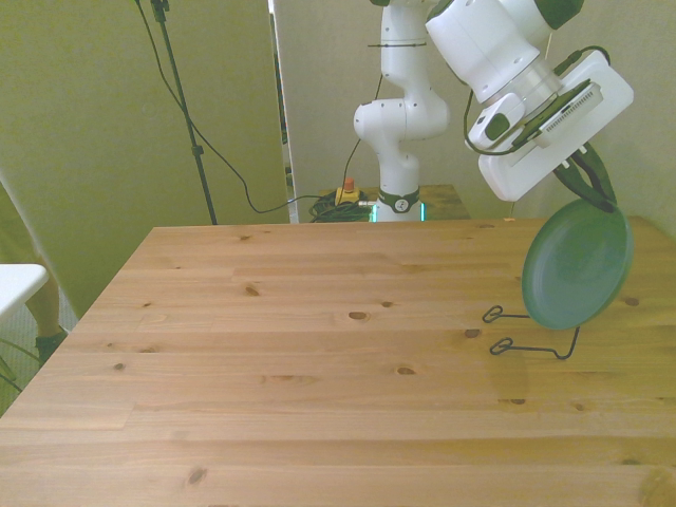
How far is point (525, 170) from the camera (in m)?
0.532
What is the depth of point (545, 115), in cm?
50.7
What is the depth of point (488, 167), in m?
0.528
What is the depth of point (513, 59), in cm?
48.5
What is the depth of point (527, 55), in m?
0.484
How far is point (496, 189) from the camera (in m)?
0.545
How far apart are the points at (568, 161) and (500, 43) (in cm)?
17.4
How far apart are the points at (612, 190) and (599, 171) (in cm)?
3.1
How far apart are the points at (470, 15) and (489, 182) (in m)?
0.200
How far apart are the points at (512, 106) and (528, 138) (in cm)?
5.3
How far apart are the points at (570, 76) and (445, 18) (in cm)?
17.2
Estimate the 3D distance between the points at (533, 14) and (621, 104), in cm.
15.6
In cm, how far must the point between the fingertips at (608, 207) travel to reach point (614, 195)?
2.0
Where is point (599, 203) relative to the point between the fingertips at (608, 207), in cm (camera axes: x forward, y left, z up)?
-1.2, 2.0, 0.4
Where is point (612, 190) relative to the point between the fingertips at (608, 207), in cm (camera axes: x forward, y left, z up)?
-1.5, 0.6, 2.0
